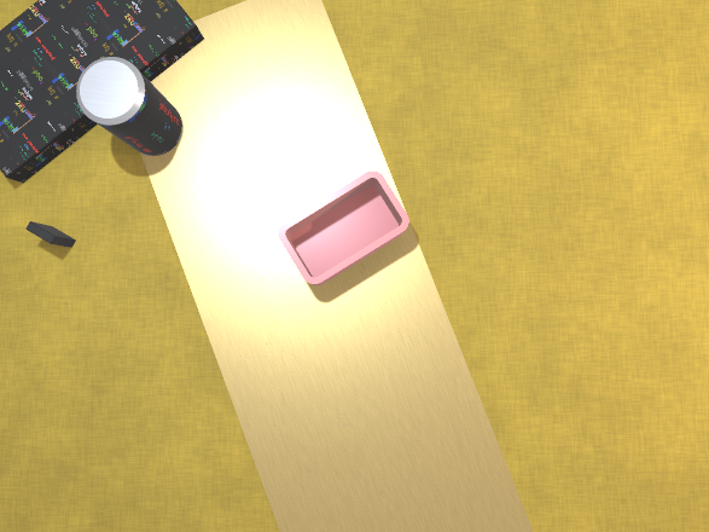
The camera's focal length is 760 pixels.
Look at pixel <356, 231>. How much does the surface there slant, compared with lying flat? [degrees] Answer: 0°
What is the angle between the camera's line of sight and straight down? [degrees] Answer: 2°
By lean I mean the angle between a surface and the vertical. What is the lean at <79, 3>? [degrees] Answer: 90°
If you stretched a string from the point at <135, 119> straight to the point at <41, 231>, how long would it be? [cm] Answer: 14.8 centimetres
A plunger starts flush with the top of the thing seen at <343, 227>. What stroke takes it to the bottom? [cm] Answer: 5.0 centimetres
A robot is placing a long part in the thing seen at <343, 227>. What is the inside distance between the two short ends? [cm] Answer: 9.1 centimetres
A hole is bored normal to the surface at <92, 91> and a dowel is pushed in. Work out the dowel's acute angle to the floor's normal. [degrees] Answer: 0°
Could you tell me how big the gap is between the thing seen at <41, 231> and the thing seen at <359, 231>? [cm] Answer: 19.4 centimetres
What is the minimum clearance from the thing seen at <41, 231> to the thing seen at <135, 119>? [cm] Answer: 10.0 centimetres
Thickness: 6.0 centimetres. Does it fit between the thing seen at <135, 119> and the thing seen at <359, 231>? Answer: yes
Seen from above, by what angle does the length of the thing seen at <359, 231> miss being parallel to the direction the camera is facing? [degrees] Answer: 63°
